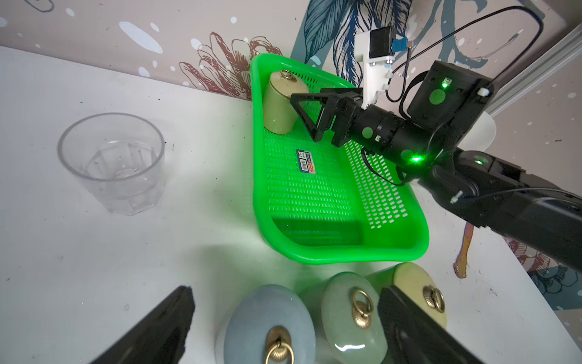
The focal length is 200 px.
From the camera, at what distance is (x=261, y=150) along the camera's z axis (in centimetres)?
25.6

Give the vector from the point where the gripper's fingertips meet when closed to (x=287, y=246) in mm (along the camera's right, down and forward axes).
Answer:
(0, 14, 109)

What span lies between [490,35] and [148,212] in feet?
2.690

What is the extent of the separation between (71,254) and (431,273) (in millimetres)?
542

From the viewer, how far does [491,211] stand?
218 mm

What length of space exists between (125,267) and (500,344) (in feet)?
1.978

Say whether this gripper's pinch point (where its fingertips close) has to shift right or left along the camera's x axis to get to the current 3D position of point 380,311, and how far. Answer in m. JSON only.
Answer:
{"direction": "right", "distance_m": 0.044}

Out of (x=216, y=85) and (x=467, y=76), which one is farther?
(x=216, y=85)

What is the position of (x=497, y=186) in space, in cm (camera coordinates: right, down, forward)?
(21.8, 0.9, 21.1)

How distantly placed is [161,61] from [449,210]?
1.741ft

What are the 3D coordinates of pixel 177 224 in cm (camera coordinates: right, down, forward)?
(-14.4, 5.8, 26.8)

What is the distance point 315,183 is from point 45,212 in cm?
36.4

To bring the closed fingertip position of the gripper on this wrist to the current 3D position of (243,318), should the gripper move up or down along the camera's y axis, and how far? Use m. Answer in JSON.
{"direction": "down", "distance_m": 0.057}

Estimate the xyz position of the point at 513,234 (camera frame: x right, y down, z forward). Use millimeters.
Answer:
(238, 56, 214)

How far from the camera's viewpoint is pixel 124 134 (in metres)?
0.236

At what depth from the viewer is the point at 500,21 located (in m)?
0.485

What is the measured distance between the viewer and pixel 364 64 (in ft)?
0.892

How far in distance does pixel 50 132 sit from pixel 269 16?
1.246ft

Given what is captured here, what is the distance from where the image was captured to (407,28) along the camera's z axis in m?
0.457

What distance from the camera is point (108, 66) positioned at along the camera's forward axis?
0.387 metres

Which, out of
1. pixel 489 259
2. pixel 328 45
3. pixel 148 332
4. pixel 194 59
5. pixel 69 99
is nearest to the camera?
pixel 148 332

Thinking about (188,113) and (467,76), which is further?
(188,113)

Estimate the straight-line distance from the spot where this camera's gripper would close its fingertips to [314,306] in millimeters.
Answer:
142

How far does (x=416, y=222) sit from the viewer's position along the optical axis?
300mm

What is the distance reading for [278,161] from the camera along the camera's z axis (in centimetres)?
38.9

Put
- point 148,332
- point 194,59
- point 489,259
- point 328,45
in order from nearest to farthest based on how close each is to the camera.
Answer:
point 148,332 < point 194,59 < point 328,45 < point 489,259

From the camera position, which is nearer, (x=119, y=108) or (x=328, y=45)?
(x=119, y=108)
